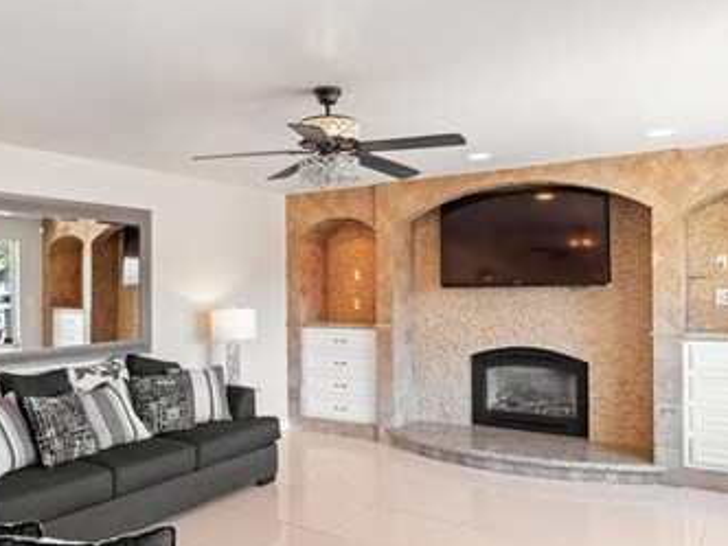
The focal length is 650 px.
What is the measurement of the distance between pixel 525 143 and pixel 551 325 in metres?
1.99

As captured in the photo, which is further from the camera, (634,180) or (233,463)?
(634,180)

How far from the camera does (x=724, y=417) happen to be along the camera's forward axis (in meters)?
4.98

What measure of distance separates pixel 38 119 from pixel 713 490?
5191 millimetres

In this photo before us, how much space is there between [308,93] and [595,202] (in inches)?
129

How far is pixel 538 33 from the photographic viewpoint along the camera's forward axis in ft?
8.86

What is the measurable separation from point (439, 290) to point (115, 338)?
3.19 m

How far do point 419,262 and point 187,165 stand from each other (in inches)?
105

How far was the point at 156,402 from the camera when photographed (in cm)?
435

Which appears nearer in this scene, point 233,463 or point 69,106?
point 69,106

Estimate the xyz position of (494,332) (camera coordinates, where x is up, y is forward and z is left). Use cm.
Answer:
(-56, 632, -118)

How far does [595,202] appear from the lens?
5713 millimetres

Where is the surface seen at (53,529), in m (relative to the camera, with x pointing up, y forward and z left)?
(-1.34, 3.20, 1.62)

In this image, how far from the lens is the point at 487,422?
20.9 ft

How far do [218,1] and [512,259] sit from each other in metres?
4.28

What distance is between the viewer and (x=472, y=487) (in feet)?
16.1

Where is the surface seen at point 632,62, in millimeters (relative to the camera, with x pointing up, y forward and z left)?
(935, 3118, -1173)

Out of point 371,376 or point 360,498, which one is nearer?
point 360,498

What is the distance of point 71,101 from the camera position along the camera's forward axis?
3277 millimetres

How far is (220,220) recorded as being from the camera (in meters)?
5.97

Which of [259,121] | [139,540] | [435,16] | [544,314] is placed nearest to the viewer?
[139,540]

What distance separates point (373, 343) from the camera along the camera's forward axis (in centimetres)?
644

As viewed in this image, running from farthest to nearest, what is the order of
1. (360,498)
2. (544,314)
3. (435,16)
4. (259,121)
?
(544,314), (360,498), (259,121), (435,16)
